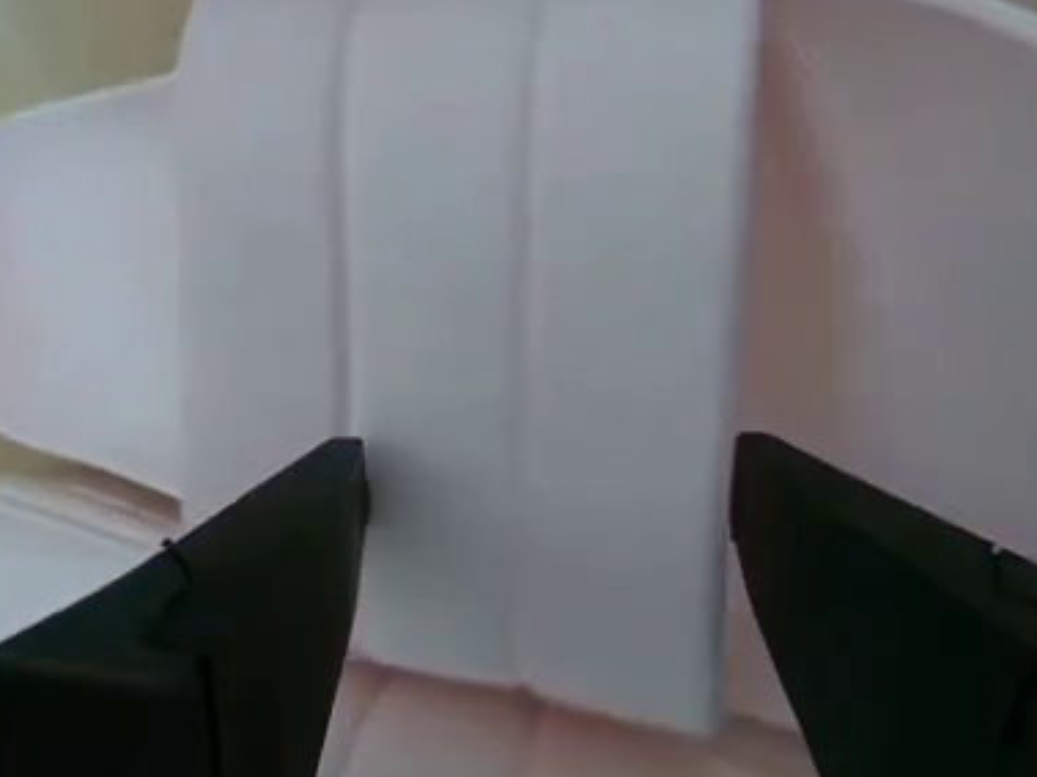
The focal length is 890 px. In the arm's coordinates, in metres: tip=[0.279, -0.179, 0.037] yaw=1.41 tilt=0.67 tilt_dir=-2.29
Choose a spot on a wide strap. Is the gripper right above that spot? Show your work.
Wide strap: at (511, 289)
Going straight down, the gripper lands at: (545, 473)
Error right in the picture ≈ -0.001 m
Error up in the picture ≈ 0.023 m
Picture right, in the arm's axes = (cos(yaw), sin(yaw)) = (cos(1.41), sin(1.41)) = (0.160, 0.987)
Picture up, in the arm's axes = (-sin(yaw), cos(yaw)) = (-0.987, 0.160)
Move = error right × picture right + error up × picture up = -0.001 × (0.160, 0.987) + 0.023 × (-0.987, 0.160) = (-0.023, 0.003) m
New position = tip + move = (0.279, -0.179) + (-0.023, 0.003) = (0.256, -0.176) m
Length of the move = √((-0.023)² + 0.003²) = 0.023 m
Lined up (within 0.02 m)? 0.023 ≥ 0.02, so no
